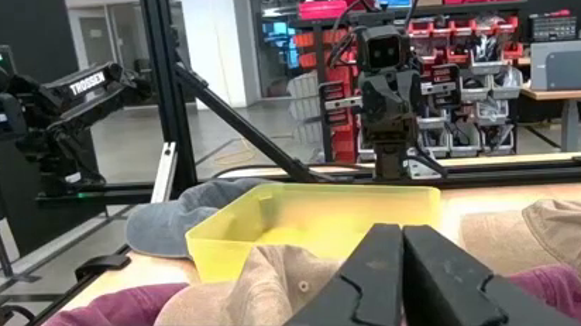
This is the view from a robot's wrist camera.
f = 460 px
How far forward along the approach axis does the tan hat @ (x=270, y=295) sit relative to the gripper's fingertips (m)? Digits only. 0.155
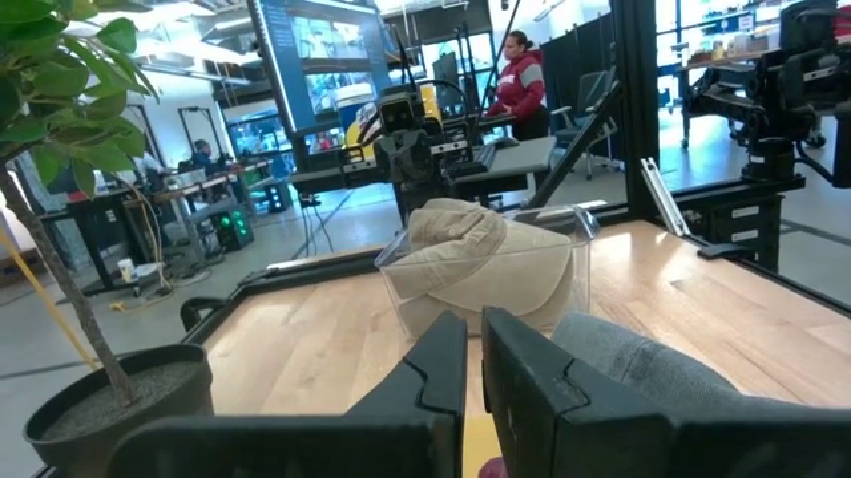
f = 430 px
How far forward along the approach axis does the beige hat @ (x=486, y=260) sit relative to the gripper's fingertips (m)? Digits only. 0.336
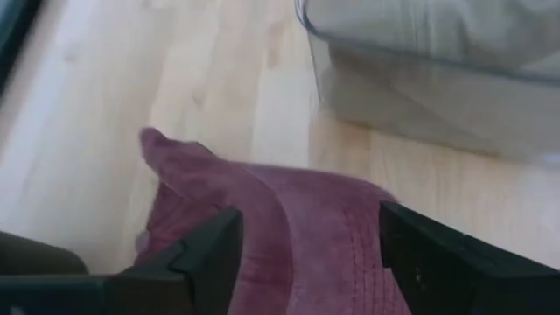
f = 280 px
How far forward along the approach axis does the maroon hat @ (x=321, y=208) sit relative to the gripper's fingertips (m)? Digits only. 0.063
